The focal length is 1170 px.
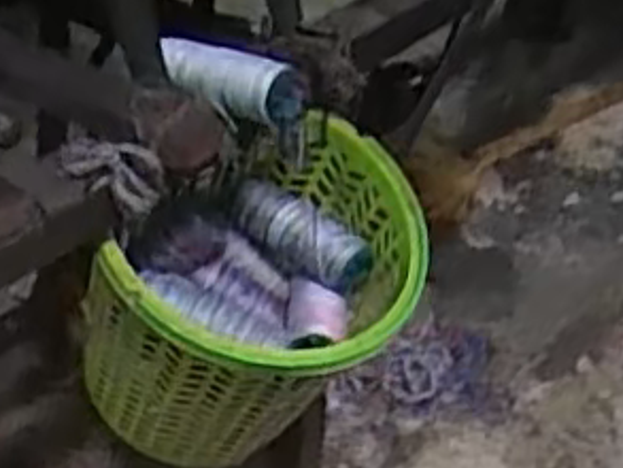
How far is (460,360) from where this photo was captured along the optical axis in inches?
65.76

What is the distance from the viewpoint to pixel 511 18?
7.007ft

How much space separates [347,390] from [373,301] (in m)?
0.532

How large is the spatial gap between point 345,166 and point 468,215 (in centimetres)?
86.6

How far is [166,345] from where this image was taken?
958mm

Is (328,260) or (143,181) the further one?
(328,260)

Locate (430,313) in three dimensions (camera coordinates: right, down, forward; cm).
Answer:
(17.0, 11.5, 171.8)

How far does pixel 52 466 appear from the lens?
1445 mm

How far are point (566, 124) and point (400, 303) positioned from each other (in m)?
1.276

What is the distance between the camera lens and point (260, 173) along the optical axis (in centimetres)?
110.2

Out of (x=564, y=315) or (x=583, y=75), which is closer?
(x=564, y=315)

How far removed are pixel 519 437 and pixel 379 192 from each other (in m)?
0.626

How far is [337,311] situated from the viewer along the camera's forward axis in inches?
41.55

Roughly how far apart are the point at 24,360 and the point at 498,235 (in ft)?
2.706

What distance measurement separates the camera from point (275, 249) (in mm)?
1112

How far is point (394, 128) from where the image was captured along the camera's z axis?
1.528 m

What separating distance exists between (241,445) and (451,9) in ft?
1.559

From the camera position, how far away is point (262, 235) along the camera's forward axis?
43.36 inches

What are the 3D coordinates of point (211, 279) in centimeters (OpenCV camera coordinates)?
(-9.2, 4.2, 108.4)

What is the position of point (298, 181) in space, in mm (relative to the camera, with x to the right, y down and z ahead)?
(-12, -49, 1113)

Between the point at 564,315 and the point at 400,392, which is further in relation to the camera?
the point at 564,315

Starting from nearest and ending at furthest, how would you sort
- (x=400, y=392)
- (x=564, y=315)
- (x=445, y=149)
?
(x=400, y=392) → (x=564, y=315) → (x=445, y=149)

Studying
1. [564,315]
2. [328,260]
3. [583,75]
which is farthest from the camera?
[583,75]
